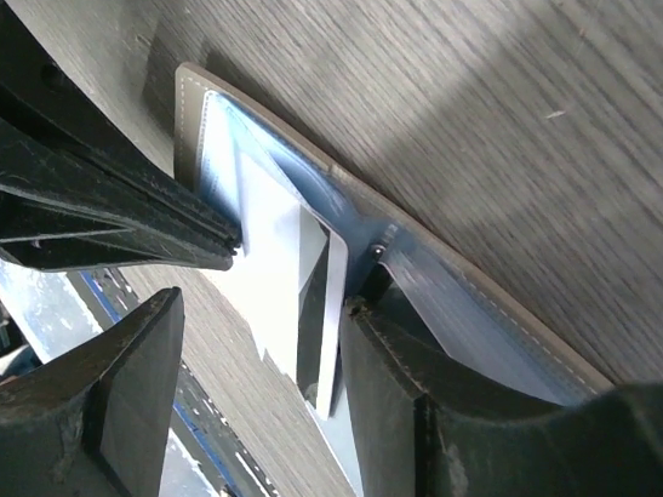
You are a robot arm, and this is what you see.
Between the surface at 80,79 and the surface at 182,53, which is nearer the lens?
=> the surface at 182,53
Depth to the surface at 662,300, please. Measure in cm. Roughly is fine.
=> 11 cm
Estimate depth: the surface at 314,326. Measure in cm. Roughly is fine.
=> 17 cm
Looking from the camera, how much further away is the surface at 278,376 than the surface at 430,230? Measure in cm. Roughly is fine.
=> 10 cm
How far does the surface at 283,266 lie from the point of view of this shot? Measure in cm. Roughly is fine.
=> 17 cm
How far are the surface at 430,230 and the surface at 662,300 from each other? Measure in cm. Roughly is fine.
=> 5 cm
